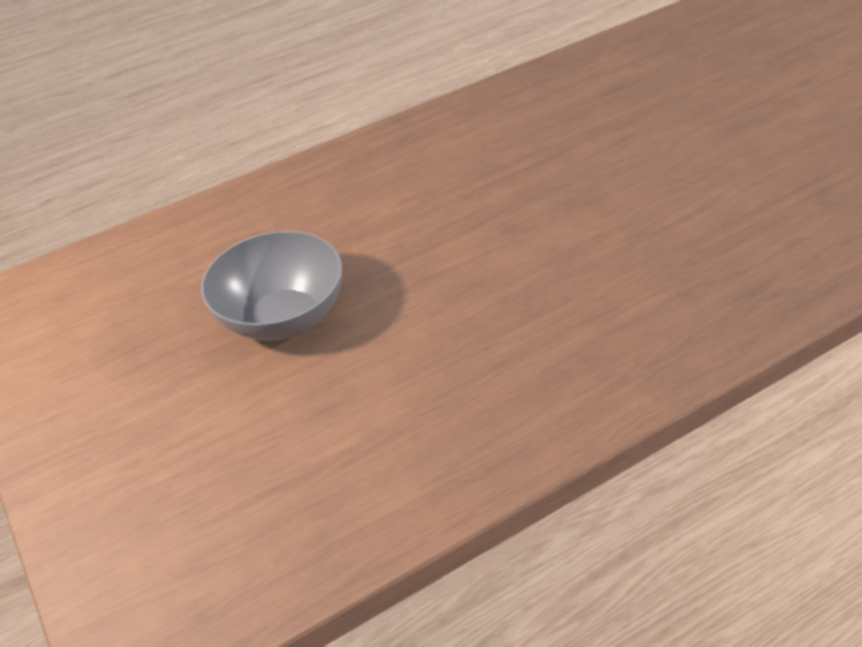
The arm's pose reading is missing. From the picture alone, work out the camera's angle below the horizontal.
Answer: 44 deg
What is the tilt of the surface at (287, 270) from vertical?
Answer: 42 deg
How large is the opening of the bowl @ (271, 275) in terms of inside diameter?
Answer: 122 mm
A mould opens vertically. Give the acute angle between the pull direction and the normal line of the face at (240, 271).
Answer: 59 deg
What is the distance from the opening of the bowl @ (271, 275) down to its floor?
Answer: 46 mm
